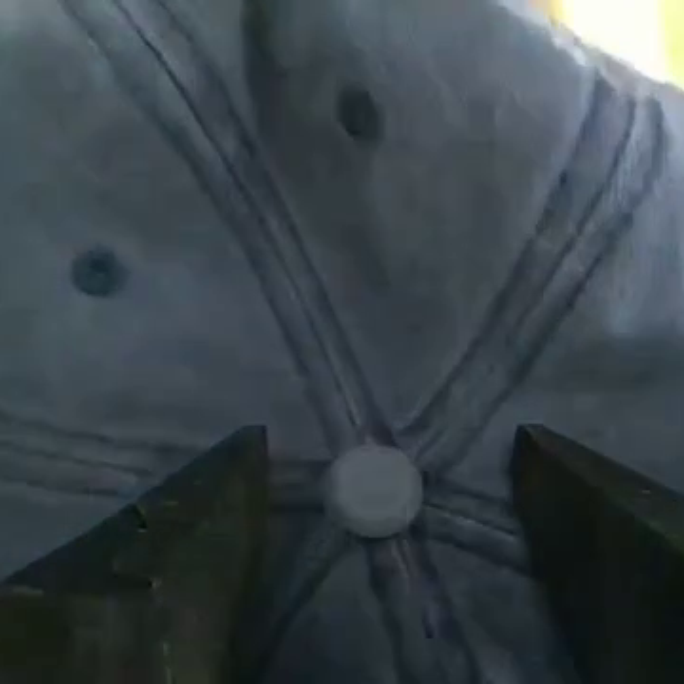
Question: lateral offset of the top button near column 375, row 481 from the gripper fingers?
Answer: 5 mm left

